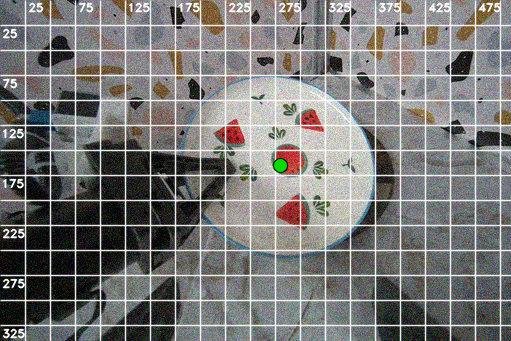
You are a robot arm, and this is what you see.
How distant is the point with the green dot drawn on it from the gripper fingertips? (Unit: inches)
roughly 5.6 inches
